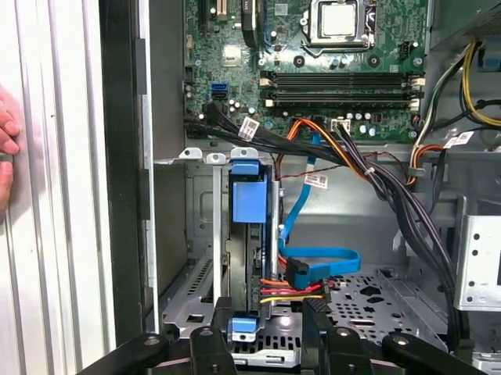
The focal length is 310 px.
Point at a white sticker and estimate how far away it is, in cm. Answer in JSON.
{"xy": [249, 126], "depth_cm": 26.1}
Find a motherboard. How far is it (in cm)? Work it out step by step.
Pixel: (334, 62)
Opposite edges: (185, 69), (423, 71)
Size in pixels = √((423 − 185)² + (71 − 69)²) = 238 px
True size ≈ 24.4 cm
Distance = focal length × true size ÷ size in pixels = 310 × 24.4 ÷ 238 = 31.8 cm
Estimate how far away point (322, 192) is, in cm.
35.4
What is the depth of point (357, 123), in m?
0.322
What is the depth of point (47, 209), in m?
0.383
